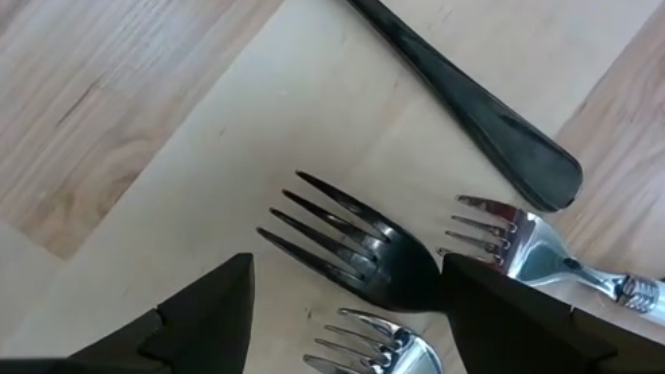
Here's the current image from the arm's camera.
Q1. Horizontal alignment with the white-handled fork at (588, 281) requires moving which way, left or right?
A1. right

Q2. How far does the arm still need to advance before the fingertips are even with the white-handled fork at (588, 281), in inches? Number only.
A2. 1.0

